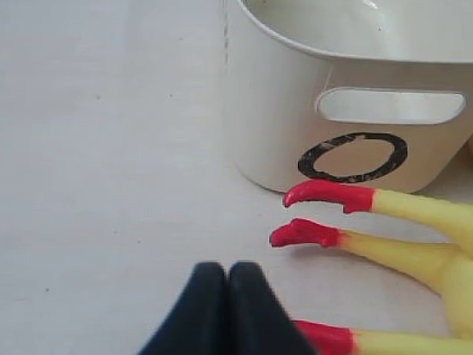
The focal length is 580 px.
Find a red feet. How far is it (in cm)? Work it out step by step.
Position in the image: (355, 198)
Endpoints: (287, 191), (372, 200)
Span in the image = sqrt((372 - 287)^2 + (200 - 191)^2) = 85 px
Actual span ≈ 4.5 cm
Depth = focal length * actual span / span in the image = 580 * 4.5 / 85 = 30.7 cm
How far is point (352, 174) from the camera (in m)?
0.375
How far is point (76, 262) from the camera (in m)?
0.357
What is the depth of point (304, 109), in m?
0.318
